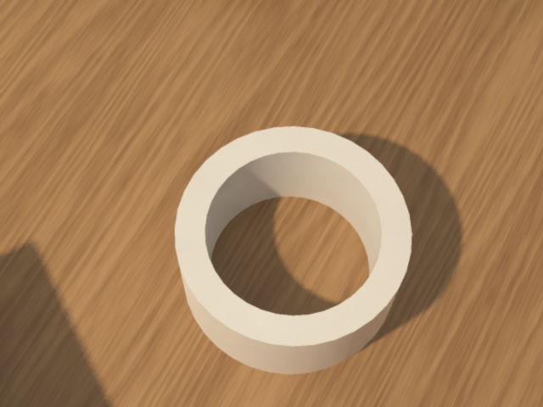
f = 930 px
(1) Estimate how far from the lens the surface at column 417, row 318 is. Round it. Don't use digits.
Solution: seventeen inches
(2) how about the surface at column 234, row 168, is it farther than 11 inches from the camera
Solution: yes
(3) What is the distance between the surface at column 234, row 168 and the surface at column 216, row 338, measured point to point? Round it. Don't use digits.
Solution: three inches
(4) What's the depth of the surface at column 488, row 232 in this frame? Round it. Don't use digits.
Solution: eighteen inches
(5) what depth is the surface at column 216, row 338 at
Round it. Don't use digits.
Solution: sixteen inches
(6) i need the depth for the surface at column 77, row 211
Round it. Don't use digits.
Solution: eighteen inches
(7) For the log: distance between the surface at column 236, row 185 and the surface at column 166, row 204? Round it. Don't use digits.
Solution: two inches
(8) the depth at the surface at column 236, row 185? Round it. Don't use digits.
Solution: seventeen inches
